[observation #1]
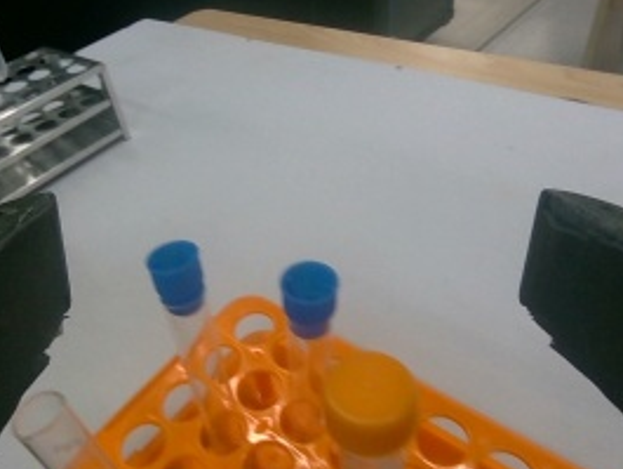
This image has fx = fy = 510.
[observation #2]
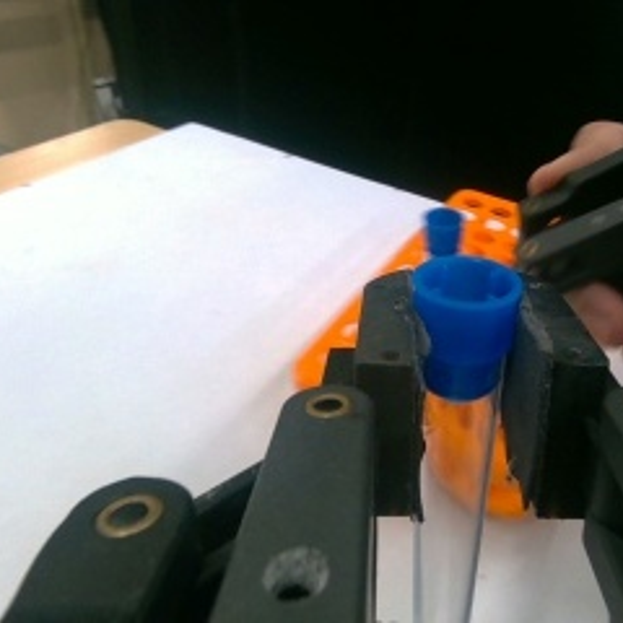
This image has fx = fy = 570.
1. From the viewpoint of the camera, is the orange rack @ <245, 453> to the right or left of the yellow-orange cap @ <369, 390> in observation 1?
left
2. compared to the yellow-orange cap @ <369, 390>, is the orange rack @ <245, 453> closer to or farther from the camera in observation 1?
farther
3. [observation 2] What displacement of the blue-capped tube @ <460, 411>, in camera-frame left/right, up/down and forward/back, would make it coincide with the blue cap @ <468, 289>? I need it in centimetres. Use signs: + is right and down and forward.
0.2, -2.2, 0.8
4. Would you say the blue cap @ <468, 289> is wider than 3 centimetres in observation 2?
no
